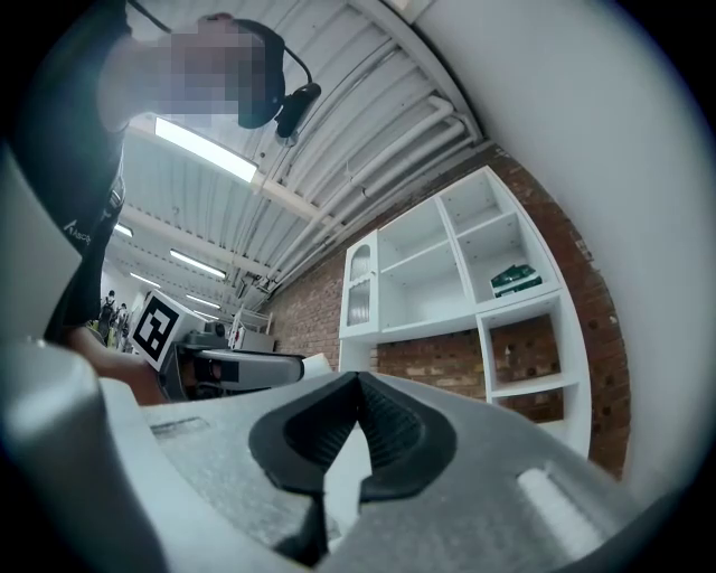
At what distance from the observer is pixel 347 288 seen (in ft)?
3.542

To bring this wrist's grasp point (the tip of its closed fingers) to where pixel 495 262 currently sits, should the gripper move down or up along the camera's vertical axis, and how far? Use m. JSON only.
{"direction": "up", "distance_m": 0.164}

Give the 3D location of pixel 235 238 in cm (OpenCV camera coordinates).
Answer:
(-223.4, -83.8, 260.4)

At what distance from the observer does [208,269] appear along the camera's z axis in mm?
2699

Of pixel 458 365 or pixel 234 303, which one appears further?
pixel 234 303

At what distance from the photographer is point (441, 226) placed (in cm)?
97.6

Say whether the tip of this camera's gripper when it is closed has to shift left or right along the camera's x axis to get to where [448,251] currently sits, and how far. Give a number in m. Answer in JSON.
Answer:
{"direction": "right", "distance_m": 0.417}

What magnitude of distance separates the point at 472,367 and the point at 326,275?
1.814 m

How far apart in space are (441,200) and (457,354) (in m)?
0.784

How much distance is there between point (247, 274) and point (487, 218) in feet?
14.466

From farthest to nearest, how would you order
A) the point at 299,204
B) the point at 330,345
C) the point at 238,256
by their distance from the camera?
1. the point at 238,256
2. the point at 299,204
3. the point at 330,345

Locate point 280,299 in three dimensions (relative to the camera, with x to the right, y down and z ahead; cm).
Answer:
(-161.4, 29.1, 327.2)

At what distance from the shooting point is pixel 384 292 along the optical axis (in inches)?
34.80

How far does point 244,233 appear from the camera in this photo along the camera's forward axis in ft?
8.144

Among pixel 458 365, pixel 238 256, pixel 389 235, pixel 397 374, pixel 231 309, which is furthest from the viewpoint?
pixel 231 309

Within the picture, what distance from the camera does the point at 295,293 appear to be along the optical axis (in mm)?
2715

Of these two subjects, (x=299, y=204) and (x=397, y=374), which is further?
(x=299, y=204)

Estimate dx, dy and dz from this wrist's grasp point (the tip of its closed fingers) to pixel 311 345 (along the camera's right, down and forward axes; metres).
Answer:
(-0.526, 0.623, 1.697)

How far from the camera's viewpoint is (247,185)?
4.743 ft

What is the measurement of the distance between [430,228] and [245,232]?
2819mm

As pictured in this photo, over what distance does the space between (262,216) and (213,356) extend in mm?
2687

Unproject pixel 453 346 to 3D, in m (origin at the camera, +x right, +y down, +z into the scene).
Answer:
(0.487, 0.315, 0.777)

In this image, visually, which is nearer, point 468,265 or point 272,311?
point 468,265

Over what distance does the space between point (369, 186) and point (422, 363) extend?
4.971 ft

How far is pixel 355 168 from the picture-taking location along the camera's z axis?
1.626 meters

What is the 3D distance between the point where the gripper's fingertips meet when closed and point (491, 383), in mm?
558

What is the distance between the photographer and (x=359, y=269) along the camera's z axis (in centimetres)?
106.8
